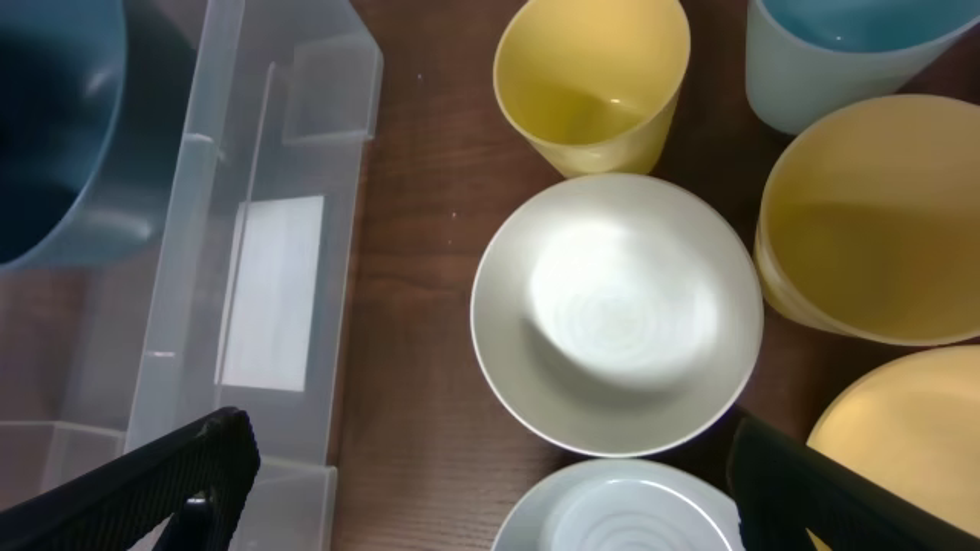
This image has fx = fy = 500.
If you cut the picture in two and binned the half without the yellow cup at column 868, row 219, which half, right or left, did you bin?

left

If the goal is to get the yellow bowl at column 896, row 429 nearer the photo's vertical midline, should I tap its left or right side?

right

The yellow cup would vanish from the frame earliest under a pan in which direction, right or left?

left

